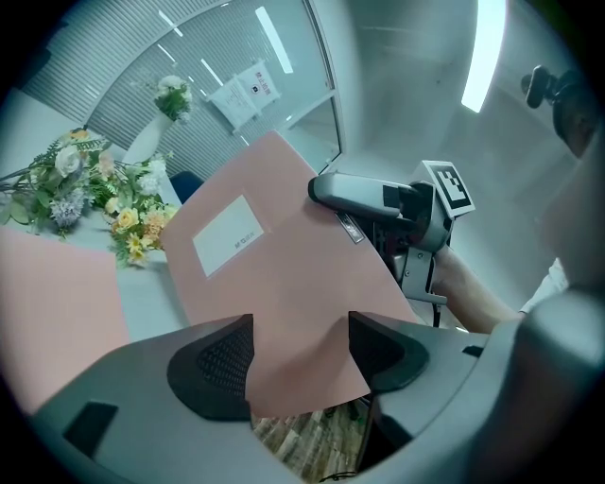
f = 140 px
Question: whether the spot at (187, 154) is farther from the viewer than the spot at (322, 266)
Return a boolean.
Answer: True

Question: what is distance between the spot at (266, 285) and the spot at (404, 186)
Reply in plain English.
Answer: The spot at (266, 285) and the spot at (404, 186) sit about 0.166 m from each other.

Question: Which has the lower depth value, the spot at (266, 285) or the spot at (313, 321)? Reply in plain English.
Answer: Checking the spot at (266, 285) against the spot at (313, 321), the one with less depth is the spot at (313, 321).

